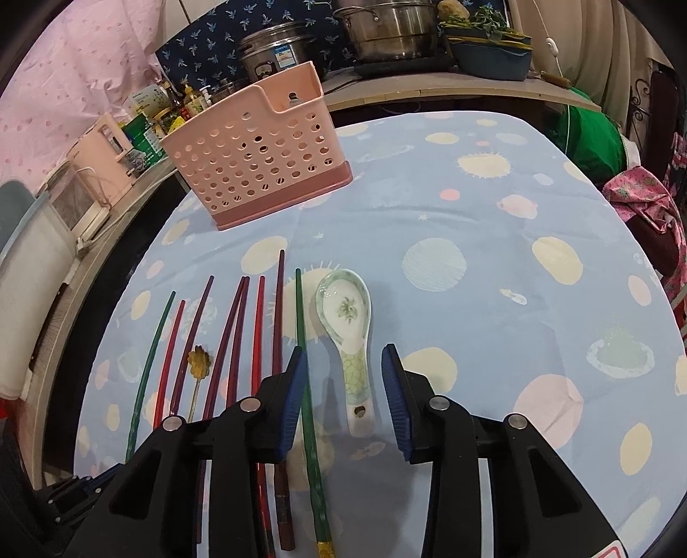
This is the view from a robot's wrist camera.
Prompt: Which is the more distant of the spot at 349,118 and the white ceramic spoon? Tell me briefly.
Response: the spot at 349,118

Prompt: Distance, the spot at 330,252 to the spot at 461,245? Answer in a sentence.
Response: That's roughly 10.8 centimeters.

Prompt: How far into the scene is the spot at 417,509, counting from the camera? Tell me briefly.
Response: 10.0 centimeters from the camera.

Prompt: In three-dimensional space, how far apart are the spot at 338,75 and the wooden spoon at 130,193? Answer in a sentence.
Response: I'd need a view that shows the wooden spoon, and this one doesn't.

